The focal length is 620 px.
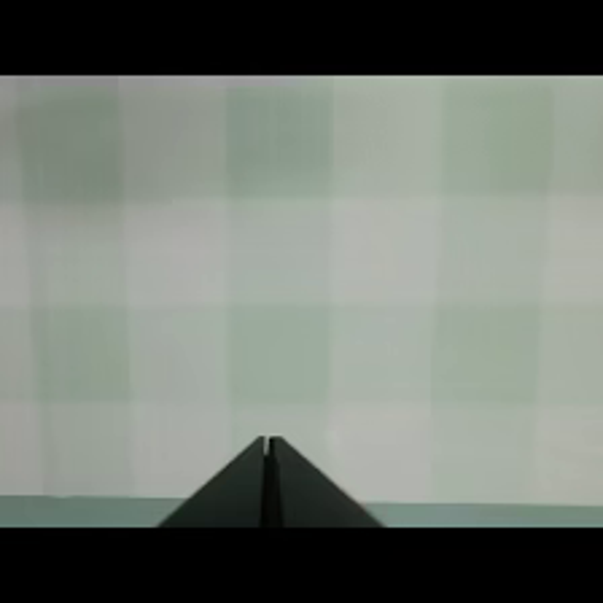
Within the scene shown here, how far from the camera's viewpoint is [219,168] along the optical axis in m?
0.244

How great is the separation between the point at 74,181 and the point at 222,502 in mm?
160

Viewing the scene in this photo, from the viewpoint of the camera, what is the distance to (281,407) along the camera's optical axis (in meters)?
0.260

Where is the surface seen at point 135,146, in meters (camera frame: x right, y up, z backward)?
(-0.050, 0.075, -0.245)

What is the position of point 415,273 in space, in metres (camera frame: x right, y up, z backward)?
(0.062, 0.025, -0.248)

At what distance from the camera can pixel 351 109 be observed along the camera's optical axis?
0.238 m

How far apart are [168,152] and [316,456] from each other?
0.139m

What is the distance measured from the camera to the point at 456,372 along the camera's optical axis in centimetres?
25.3

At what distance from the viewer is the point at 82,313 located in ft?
0.845

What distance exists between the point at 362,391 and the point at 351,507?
0.119 metres

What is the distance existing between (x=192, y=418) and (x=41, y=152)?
124 millimetres

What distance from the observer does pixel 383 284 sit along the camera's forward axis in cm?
24.9

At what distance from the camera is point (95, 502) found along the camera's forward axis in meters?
0.271

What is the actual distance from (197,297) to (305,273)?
4.5 cm

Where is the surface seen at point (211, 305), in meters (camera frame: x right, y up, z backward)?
(-0.021, 0.012, -0.254)

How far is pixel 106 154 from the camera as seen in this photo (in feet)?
0.806

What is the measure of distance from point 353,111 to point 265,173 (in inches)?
1.63

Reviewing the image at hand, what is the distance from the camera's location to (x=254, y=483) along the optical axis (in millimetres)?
156
